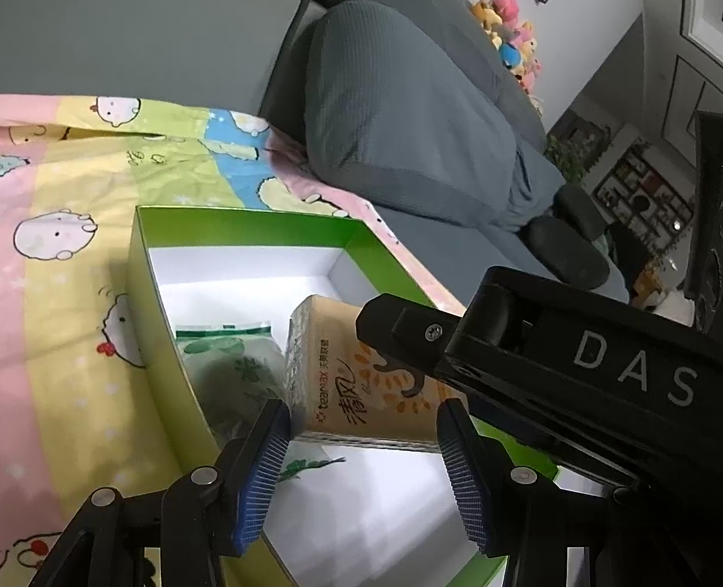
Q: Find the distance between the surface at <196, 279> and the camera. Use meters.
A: 0.252 meters
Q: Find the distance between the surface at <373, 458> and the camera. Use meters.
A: 0.225 meters
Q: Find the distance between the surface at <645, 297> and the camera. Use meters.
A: 2.504 meters
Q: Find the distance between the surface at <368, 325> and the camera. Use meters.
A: 0.113 meters
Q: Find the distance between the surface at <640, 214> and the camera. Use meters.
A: 3.298 meters
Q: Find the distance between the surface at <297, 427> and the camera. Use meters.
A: 0.108 meters
